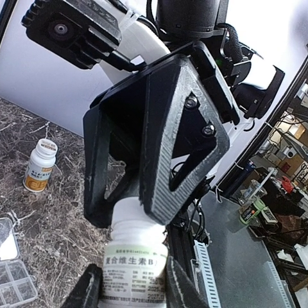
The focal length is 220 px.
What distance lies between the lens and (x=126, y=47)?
0.435 ft

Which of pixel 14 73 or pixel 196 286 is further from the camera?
pixel 14 73

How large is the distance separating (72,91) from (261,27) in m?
0.672

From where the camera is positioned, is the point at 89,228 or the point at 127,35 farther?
the point at 89,228

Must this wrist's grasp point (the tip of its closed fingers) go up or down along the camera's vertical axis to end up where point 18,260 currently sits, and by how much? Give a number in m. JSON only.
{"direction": "down", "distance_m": 0.110}

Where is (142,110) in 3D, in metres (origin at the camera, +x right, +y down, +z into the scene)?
(-0.007, -0.029, 0.145)

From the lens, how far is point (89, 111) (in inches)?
5.80

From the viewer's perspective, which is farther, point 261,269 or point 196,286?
point 261,269

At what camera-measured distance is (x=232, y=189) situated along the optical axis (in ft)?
2.957

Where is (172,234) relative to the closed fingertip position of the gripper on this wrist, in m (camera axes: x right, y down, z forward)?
(0.057, 0.147, 0.437)

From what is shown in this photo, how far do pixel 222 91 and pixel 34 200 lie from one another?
39.0 centimetres

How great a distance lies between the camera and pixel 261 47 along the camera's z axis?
2.085 feet

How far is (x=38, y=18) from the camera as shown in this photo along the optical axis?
0.295 feet

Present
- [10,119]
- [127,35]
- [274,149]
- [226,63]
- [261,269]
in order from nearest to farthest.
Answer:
1. [127,35]
2. [226,63]
3. [10,119]
4. [261,269]
5. [274,149]

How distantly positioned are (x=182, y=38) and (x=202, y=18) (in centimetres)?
2.6

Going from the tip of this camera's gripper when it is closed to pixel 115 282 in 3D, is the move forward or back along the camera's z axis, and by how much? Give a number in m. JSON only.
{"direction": "back", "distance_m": 0.018}

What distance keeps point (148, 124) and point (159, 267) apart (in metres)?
0.065

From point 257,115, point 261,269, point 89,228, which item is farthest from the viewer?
point 261,269

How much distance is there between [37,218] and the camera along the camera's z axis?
0.349m

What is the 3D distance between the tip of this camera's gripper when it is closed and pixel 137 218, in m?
0.027

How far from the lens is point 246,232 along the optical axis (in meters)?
0.775

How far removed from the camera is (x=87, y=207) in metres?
0.110

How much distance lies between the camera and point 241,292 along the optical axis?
0.477 m

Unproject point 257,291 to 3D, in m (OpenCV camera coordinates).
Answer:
(0.314, 0.395, 0.511)

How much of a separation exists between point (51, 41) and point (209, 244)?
0.611 m

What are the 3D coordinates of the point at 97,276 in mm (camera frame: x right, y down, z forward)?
(-22, 50, 79)

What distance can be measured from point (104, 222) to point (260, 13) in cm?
78.8
